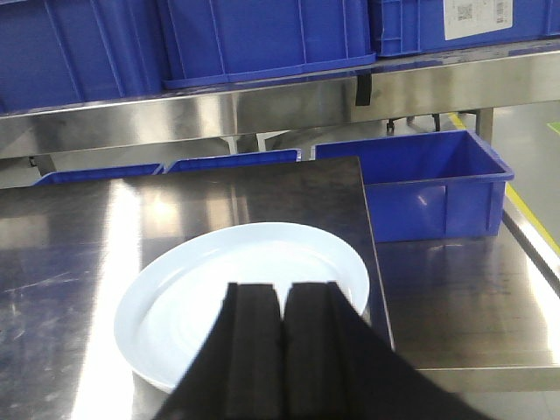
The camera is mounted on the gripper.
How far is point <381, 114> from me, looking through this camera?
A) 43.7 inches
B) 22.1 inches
B
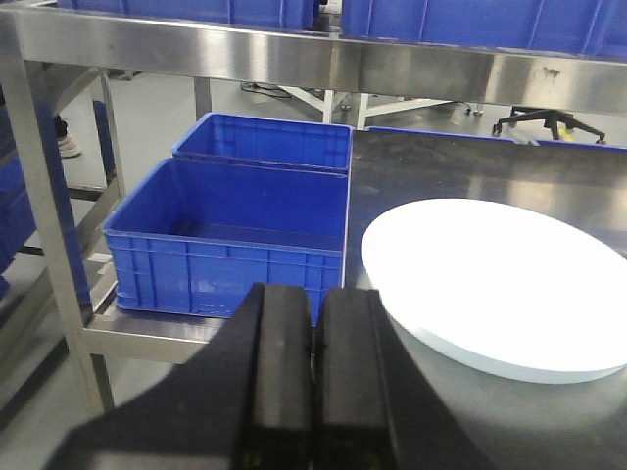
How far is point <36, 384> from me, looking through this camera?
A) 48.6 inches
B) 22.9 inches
A
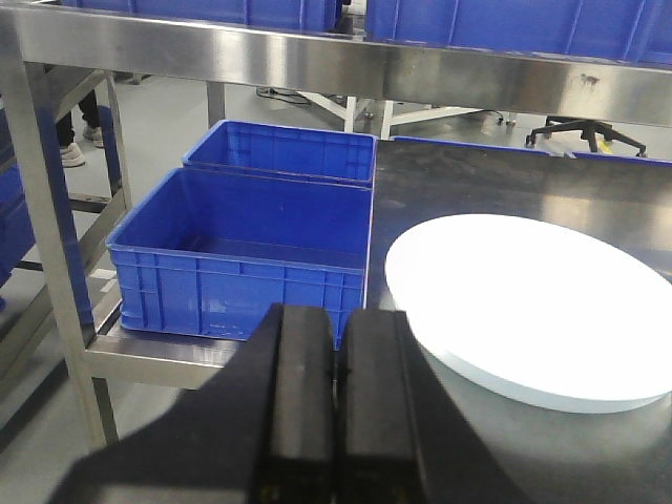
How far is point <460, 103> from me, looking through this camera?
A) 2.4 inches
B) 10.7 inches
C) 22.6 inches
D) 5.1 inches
C
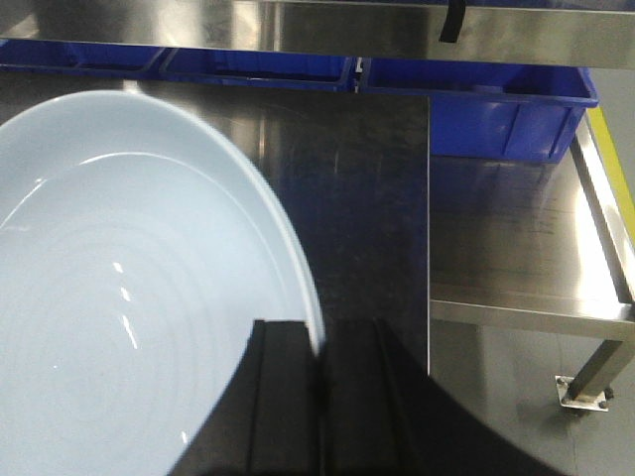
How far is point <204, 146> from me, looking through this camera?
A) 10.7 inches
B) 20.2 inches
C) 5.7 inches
C
